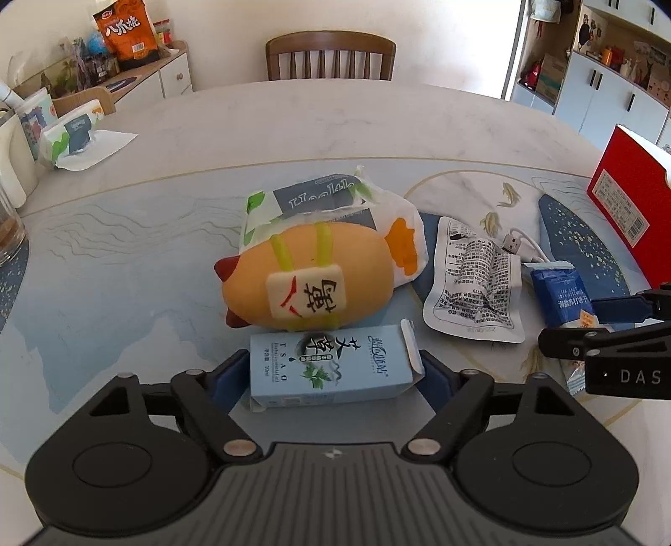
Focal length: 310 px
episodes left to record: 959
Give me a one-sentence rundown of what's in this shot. A black gripper is at a marble-patterned table holding a light-blue carton, an orange sausage-shaped toy, a tissue pack and some small packets, with a wooden chair and white cabinets behind.
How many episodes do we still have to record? 959 episodes
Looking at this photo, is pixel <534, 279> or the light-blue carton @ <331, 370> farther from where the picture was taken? pixel <534, 279>
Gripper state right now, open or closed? The gripper is open, with its jaws spread around the light-blue carton.
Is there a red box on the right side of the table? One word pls Yes
